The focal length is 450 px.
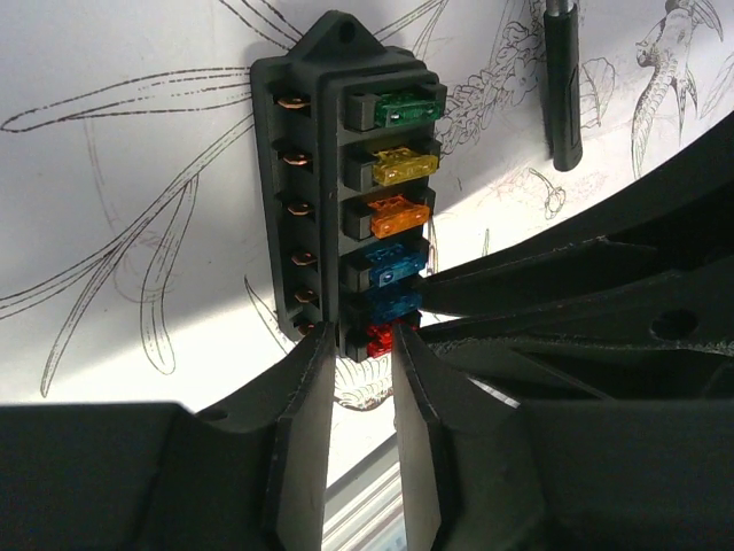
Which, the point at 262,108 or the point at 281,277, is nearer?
the point at 262,108

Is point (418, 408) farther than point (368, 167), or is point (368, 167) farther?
point (368, 167)

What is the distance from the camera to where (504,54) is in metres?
0.174

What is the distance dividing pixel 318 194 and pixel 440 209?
86mm

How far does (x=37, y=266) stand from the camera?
0.107 meters

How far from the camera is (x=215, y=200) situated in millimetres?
128

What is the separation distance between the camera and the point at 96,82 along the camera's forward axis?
98mm

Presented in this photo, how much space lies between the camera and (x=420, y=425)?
0.072 m

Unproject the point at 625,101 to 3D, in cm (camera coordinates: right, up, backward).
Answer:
(14.8, 10.1, -25.5)

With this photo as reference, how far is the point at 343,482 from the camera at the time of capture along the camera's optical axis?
0.889 feet

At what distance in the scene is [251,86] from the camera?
0.388 ft

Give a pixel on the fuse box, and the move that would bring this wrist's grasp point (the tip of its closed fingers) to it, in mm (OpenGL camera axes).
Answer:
(345, 195), offset (0, 40, 27)

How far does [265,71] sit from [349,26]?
27 mm

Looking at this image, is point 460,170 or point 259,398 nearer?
point 259,398

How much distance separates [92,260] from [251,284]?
49 mm

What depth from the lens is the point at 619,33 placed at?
8.60 inches

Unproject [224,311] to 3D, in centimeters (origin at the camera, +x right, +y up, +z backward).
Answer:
(-4.7, -1.1, -14.8)

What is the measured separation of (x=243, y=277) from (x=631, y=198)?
12.1cm

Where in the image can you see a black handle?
[561, 80]
